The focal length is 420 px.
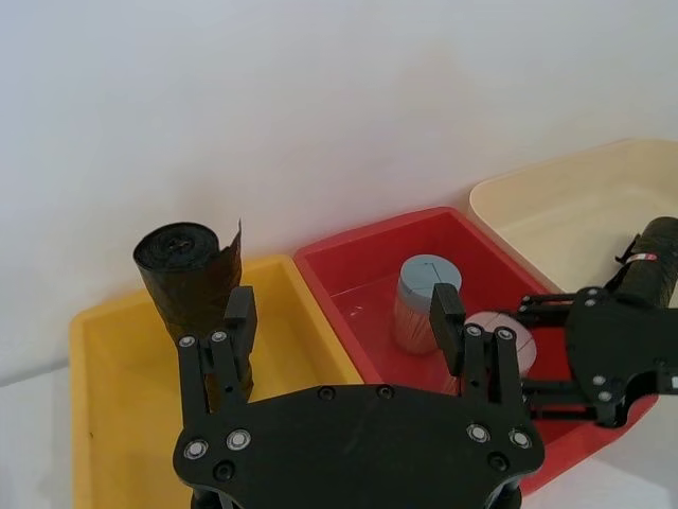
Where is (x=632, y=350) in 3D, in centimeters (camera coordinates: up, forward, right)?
(-4.5, 20.3, 14.4)

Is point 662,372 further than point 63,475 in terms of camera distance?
No

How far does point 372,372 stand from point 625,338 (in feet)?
0.500

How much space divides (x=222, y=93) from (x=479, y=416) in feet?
0.894

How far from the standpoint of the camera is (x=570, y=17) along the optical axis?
382mm

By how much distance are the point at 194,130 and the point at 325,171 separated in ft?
0.385

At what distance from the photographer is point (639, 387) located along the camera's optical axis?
20.3 centimetres

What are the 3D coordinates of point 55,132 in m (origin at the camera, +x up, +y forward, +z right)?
(0.081, 0.264, -0.182)

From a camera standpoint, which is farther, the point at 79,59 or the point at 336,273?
the point at 336,273

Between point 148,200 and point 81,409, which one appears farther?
point 148,200

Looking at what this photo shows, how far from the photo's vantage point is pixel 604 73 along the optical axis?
0.447m

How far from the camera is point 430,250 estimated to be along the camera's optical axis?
456 millimetres

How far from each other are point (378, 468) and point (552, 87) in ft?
1.494

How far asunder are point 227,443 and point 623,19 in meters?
0.522

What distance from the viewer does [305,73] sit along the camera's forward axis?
31.0cm

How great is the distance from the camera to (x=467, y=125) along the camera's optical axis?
409 millimetres

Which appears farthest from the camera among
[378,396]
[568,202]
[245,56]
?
[568,202]

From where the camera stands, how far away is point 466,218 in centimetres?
42.5

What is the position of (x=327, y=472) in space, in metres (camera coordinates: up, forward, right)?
(-0.046, 0.090, -0.003)

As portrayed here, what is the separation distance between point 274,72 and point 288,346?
0.758 ft

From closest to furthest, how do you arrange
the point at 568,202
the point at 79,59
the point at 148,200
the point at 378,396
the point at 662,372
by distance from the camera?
1. the point at 378,396
2. the point at 662,372
3. the point at 79,59
4. the point at 148,200
5. the point at 568,202

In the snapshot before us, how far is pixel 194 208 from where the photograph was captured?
0.339 meters

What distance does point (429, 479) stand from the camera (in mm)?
89
